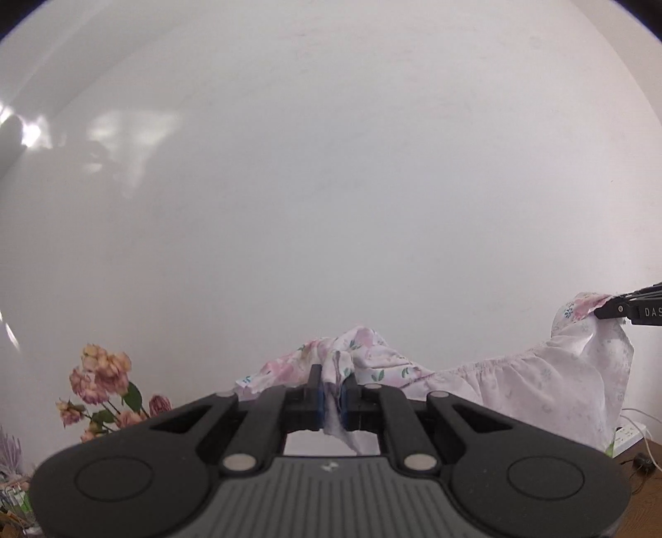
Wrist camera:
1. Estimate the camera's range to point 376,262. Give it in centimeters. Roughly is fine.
It's about 64 cm away.
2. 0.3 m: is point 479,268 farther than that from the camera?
Yes.
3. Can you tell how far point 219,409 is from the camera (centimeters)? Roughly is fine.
It's about 8 cm away.
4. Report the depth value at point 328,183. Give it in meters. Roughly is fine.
0.65 m or so.
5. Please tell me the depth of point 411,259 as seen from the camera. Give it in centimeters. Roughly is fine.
Point 411,259 sits about 63 cm away.
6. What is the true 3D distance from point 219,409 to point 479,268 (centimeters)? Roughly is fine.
Best guess: 65 cm.
